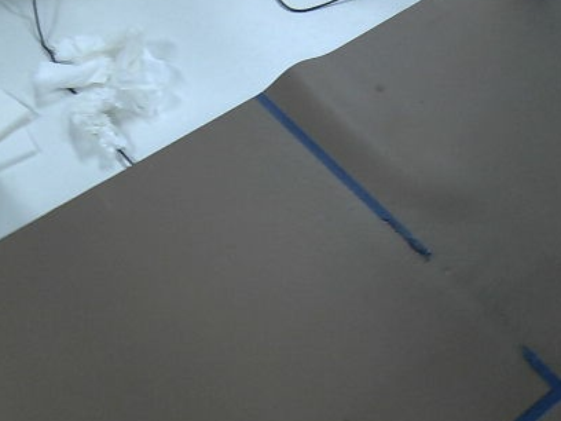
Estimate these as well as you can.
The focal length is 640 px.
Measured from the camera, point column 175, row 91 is 83 centimetres away.
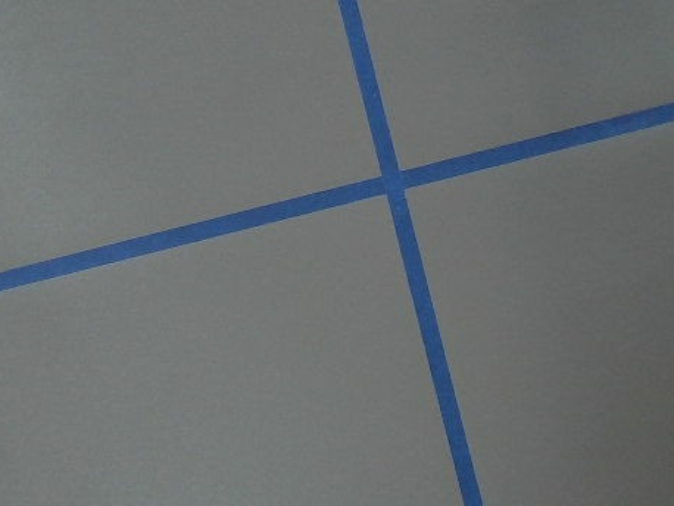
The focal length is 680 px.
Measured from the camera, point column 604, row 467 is 37 centimetres away.
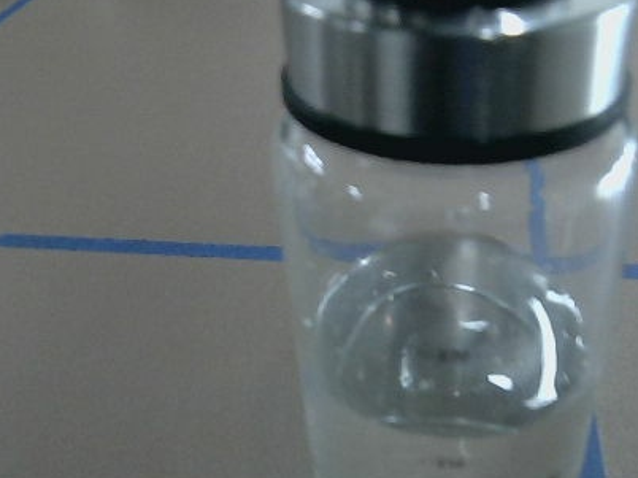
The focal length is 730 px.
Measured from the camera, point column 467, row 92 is 11 centimetres away.
